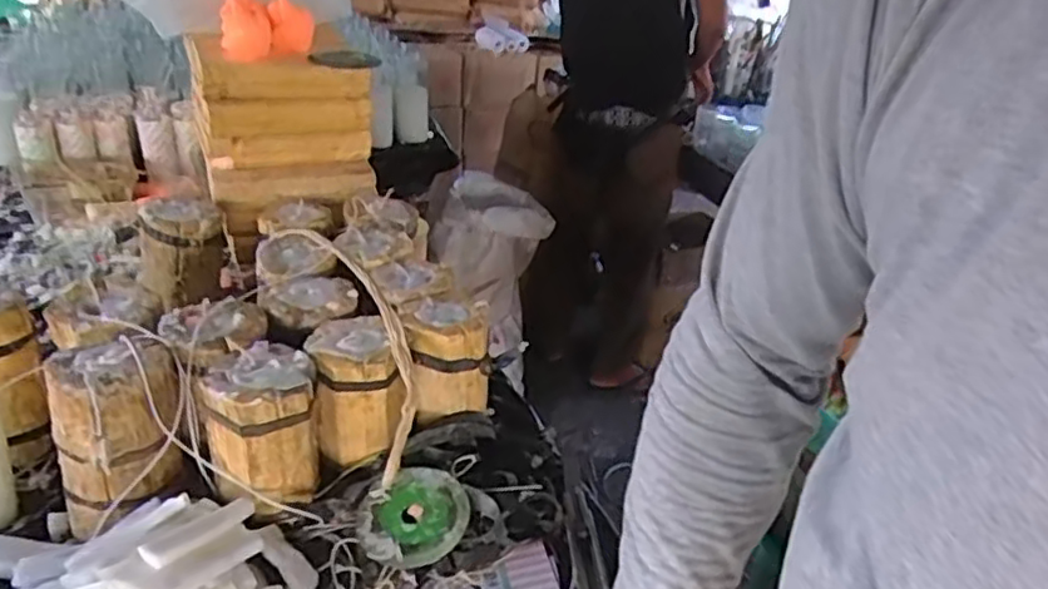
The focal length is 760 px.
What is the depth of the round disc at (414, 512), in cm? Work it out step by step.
Edge pixels: (357, 519), (470, 518)
Physical span ≈ 9.6 cm
Apparent span = sqrt((470 - 357)^2 + (519 - 518)^2) = 113 px
Distance = focal length * physical span / apparent span = 760 * 9.6 / 113 = 64.6 cm
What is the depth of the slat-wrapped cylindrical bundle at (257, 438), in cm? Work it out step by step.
Edge pixels: (260, 341), (260, 514)
Physical span ≈ 14.9 cm
Apparent span = 514 - 341 = 173 px
Distance = focal length * physical span / apparent span = 760 * 14.9 / 173 = 65.5 cm
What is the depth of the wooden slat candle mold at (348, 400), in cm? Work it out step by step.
Edge pixels: (347, 318), (368, 459)
Physical span ≈ 13.5 cm
Apparent span = sqrt((368 - 347)^2 + (459 - 318)^2) = 143 px
Distance = focal length * physical span / apparent span = 760 * 13.5 / 143 = 71.7 cm
